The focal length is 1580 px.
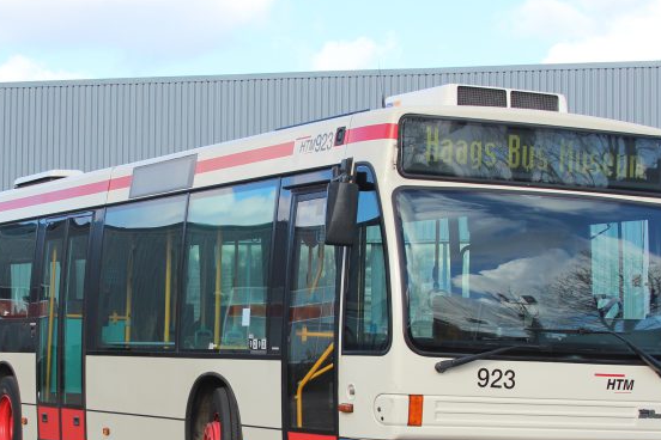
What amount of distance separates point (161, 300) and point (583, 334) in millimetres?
4235

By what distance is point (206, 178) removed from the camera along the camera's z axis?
43.8 feet

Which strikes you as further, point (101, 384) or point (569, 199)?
point (101, 384)

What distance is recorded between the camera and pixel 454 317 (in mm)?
10671

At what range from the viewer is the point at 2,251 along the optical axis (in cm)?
1742

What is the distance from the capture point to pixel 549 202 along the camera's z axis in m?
11.2

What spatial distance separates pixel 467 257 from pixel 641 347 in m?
1.48

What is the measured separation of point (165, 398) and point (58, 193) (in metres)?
3.62

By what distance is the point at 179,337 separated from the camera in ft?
43.9

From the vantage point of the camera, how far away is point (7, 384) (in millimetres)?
17007

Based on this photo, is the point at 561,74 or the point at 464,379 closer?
the point at 464,379

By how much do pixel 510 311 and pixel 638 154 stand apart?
1763 mm

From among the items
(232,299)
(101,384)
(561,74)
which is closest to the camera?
(232,299)

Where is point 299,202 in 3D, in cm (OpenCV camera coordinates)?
(-23, -13, 1191)

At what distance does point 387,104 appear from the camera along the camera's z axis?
11615mm

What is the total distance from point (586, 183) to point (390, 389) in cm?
218

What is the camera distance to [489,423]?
10680 mm

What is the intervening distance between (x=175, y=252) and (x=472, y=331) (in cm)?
376

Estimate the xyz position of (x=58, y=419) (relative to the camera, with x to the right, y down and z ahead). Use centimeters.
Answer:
(-274, 201, 1579)

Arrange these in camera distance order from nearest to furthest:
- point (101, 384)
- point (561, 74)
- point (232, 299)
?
point (232, 299), point (101, 384), point (561, 74)

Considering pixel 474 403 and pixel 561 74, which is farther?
pixel 561 74

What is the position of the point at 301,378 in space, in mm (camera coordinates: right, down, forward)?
(-213, 1159, 11549)

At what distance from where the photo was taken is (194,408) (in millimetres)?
13105
